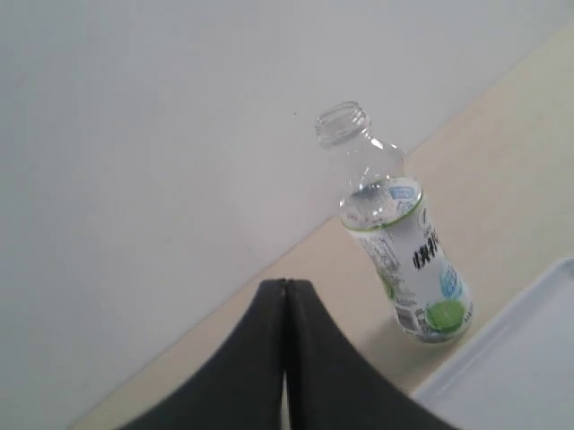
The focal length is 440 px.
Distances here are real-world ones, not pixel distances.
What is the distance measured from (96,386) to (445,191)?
493mm

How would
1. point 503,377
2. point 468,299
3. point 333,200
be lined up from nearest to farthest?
point 503,377 < point 468,299 < point 333,200

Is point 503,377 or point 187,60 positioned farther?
point 187,60

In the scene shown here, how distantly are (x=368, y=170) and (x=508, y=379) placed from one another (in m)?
0.19

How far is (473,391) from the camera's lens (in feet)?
1.09

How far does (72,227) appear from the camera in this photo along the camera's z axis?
1.576 ft

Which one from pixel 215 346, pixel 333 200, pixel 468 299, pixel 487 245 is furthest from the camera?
pixel 333 200

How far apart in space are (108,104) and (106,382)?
1.082ft

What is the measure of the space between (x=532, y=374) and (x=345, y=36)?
448mm

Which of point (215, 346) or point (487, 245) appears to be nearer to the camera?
point (487, 245)

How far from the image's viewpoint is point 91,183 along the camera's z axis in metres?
0.48

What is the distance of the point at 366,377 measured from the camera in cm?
7.3

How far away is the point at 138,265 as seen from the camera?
0.52 m

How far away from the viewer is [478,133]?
0.66 metres

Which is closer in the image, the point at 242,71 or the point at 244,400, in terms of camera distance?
the point at 244,400

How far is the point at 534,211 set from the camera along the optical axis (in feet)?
1.53

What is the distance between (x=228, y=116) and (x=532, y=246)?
0.36 metres

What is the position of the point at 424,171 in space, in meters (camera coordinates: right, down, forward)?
(0.201, -0.034, 0.639)

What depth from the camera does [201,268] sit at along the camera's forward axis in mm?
563

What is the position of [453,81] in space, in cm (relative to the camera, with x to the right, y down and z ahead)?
(26.6, -18.1, 70.6)

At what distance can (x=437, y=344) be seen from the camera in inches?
15.15

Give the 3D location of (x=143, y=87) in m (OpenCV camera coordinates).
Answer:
(-0.155, -0.118, 0.484)

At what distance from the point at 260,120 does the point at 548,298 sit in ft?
1.19
